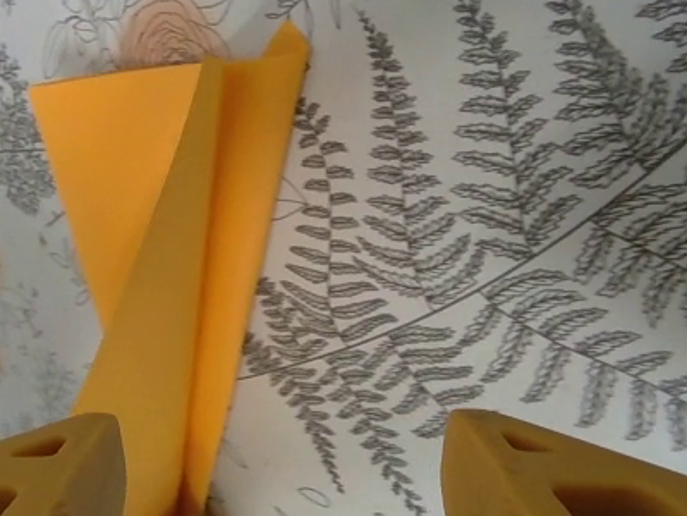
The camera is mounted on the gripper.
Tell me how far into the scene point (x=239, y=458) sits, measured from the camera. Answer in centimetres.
Approximately 19.0 centimetres.
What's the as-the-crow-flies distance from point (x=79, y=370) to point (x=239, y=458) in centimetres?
I'd say 7.6 centimetres.
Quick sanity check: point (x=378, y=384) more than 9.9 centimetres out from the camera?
yep
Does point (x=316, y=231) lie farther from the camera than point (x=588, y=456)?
yep
